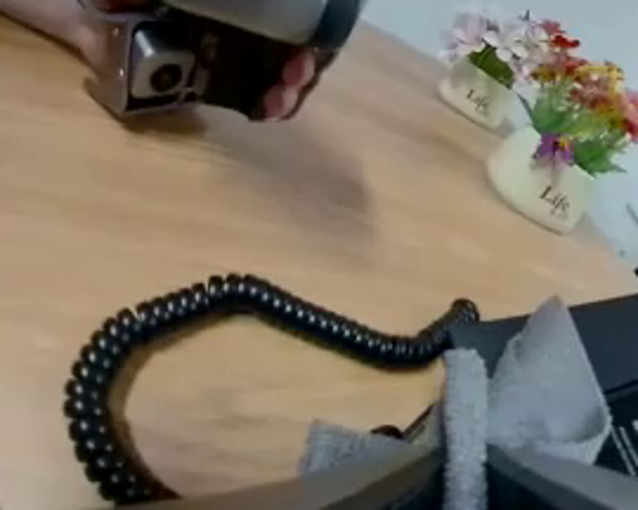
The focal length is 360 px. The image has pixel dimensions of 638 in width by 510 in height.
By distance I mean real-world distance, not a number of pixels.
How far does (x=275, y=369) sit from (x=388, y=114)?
327 millimetres

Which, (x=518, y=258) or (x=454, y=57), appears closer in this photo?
(x=518, y=258)

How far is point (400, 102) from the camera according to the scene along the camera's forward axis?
433 millimetres

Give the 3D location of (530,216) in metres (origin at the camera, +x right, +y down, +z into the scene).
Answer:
(0.217, -0.044, 0.328)

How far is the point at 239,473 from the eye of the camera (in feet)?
0.341

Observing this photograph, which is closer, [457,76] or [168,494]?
[168,494]

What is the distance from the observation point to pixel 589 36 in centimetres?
103.1

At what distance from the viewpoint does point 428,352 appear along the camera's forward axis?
145mm

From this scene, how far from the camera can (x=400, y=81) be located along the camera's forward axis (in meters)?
0.513

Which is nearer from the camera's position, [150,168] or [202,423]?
[202,423]

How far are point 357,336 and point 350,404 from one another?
26 millimetres

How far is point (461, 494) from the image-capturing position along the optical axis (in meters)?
0.074

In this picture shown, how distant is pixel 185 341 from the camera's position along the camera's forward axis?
0.130 metres

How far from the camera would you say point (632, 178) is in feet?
4.835

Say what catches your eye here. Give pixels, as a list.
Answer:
- cord (135,322)
- cloth (518,388)

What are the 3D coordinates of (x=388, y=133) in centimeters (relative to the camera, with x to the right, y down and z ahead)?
(6.2, -11.9, 33.9)

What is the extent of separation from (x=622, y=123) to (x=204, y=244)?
350mm

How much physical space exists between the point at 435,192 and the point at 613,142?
0.199m
